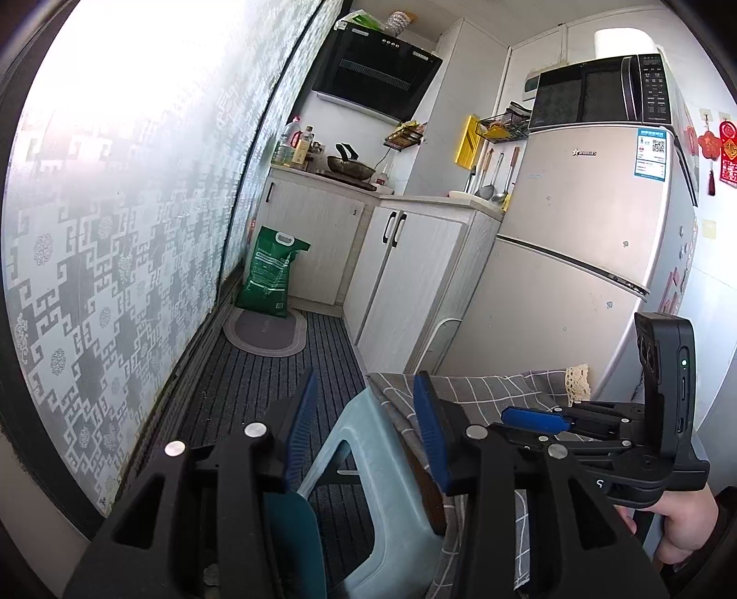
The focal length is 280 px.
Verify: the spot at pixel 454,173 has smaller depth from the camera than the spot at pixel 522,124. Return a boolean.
false
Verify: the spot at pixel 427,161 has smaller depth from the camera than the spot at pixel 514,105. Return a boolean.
false
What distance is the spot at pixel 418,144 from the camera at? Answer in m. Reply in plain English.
From where the picture was taken, the spot at pixel 418,144 is about 1.39 m away.
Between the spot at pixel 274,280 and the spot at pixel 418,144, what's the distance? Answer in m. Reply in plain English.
The distance from the spot at pixel 274,280 to the spot at pixel 418,144 is 1.08 m.
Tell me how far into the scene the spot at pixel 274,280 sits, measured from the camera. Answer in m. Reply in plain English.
Along the camera's viewing axis, the spot at pixel 274,280 is 1.32 m out.
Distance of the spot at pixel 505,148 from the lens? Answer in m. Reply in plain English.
From the viewpoint of this photo, the spot at pixel 505,148 is 1.22 m away.
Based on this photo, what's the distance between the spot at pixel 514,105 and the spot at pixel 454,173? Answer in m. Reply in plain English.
The estimated distance from the spot at pixel 454,173 to the spot at pixel 514,105 is 0.54 m.
